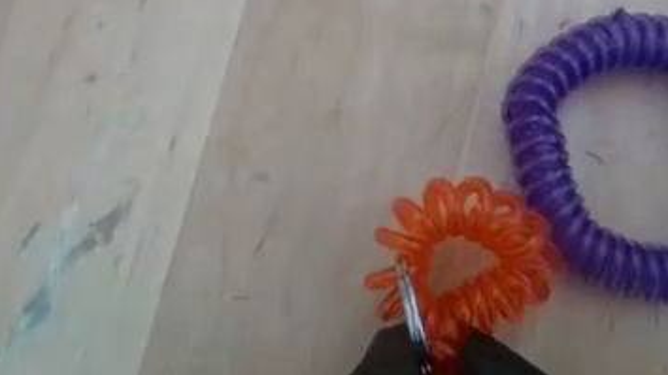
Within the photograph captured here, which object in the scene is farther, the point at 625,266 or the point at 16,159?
the point at 16,159

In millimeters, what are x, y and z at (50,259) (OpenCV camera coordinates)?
(-47, 12, 105)

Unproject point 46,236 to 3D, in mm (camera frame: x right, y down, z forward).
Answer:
(-48, 8, 105)

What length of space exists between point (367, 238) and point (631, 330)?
0.04m

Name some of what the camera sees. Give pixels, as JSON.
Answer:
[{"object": "orange coil ring", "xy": [461, 264]}, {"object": "purple coil ring", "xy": [659, 157]}]

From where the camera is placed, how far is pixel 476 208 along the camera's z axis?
0.294ft

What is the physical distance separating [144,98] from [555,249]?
7.2 centimetres

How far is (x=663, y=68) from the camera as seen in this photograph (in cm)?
9.2

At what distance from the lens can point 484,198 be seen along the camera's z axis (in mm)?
90

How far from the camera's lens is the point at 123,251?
0.10 metres

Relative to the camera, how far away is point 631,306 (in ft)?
0.30

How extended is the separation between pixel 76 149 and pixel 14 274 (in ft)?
0.08

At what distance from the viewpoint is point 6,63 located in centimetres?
11.0

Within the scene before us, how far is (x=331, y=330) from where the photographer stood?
95 millimetres

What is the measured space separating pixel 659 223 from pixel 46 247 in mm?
99

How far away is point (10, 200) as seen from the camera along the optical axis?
0.11 m

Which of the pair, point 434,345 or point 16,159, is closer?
point 434,345
